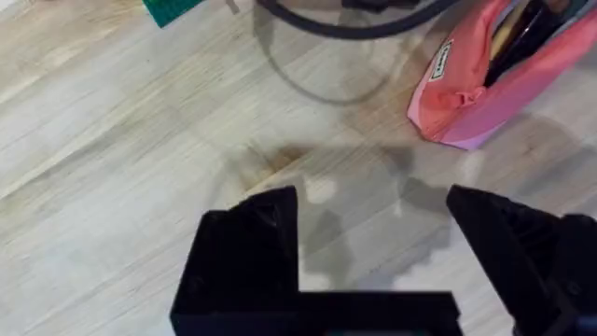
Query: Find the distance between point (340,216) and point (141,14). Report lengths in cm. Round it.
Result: 31 centimetres
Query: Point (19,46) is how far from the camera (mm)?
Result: 379 millimetres
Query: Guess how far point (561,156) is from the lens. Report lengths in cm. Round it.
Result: 35 centimetres
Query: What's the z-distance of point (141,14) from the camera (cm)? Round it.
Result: 37 centimetres
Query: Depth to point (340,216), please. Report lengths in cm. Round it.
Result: 35 centimetres
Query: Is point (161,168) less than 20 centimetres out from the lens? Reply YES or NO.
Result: NO
